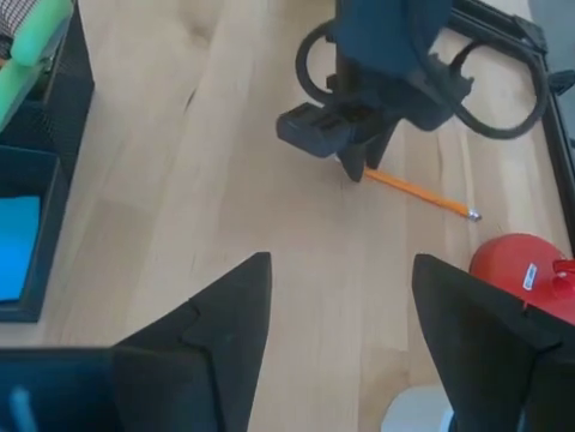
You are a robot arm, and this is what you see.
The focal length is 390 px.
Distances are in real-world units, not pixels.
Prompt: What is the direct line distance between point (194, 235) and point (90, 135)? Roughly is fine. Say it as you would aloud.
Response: twelve centimetres

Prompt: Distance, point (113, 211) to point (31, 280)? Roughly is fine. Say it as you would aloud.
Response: seven centimetres

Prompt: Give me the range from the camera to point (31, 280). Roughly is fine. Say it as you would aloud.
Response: twenty-five centimetres

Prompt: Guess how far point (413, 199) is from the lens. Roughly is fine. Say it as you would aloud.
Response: forty-two centimetres

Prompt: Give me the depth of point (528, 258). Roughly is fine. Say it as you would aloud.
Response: forty centimetres

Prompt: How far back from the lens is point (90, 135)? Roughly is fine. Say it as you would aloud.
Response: thirty-three centimetres

